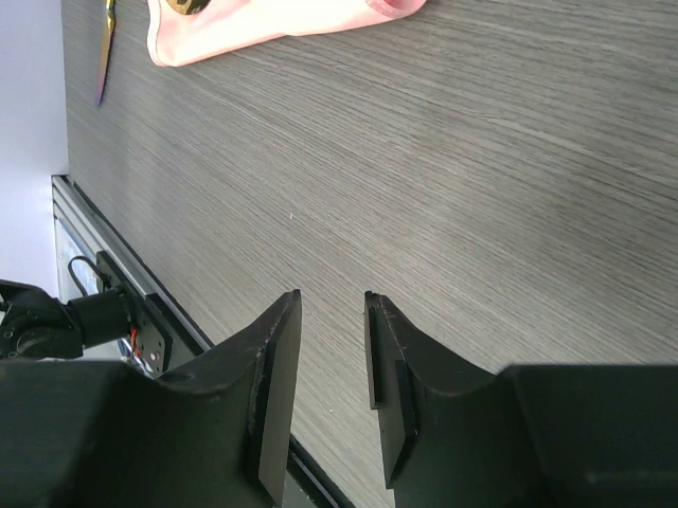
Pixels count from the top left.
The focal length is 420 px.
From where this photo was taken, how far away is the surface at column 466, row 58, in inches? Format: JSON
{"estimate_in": 7.4}
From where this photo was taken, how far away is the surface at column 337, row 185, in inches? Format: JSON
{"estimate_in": 10.1}
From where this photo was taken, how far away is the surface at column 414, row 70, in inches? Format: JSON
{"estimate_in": 8.1}
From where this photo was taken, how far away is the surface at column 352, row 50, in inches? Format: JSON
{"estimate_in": 9.0}
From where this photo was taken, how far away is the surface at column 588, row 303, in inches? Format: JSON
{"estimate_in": 6.8}
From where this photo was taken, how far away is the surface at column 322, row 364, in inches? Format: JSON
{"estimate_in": 11.7}
